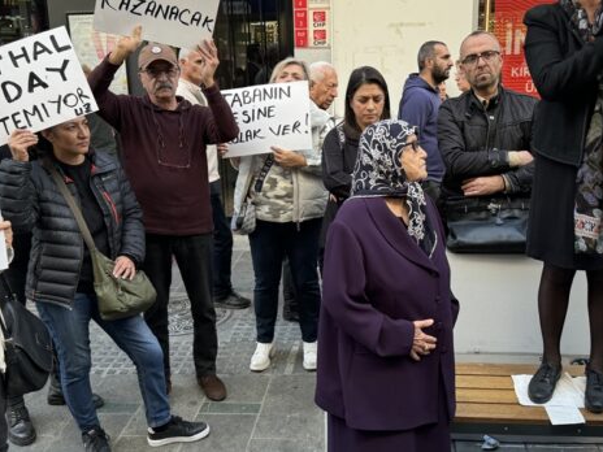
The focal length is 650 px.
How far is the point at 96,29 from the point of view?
3452 mm

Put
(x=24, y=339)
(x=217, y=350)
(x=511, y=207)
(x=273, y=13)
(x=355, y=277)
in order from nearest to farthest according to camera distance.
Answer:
(x=355, y=277) → (x=24, y=339) → (x=511, y=207) → (x=217, y=350) → (x=273, y=13)

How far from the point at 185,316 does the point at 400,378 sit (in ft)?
11.3

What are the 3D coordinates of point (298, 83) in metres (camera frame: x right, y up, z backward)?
(-0.02, 0.95, -4.36)

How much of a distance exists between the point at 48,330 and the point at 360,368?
1.70 m

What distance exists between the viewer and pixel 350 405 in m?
2.44

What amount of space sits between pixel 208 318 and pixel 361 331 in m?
1.98

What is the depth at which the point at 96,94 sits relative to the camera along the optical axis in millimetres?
3662

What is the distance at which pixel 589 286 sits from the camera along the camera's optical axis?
286 cm

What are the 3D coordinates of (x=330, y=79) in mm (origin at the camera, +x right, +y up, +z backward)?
(217, 1073, -4761)

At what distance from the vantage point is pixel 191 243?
395 cm

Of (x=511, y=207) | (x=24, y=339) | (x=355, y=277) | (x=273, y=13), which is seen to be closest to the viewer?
(x=355, y=277)

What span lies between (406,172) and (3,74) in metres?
2.00

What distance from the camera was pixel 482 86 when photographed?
3574 mm

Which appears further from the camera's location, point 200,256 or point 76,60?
point 200,256

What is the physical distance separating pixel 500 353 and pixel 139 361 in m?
2.00

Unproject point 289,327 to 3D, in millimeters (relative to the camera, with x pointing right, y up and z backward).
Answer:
(-98, -835, -5327)

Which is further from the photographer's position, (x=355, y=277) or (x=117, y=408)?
(x=117, y=408)

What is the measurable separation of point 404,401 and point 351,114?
6.69ft

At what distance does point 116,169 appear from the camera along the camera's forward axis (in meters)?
3.48

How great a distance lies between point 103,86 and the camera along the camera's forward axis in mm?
3645

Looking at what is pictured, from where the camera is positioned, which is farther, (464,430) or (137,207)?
(137,207)

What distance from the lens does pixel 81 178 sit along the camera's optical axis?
333 centimetres
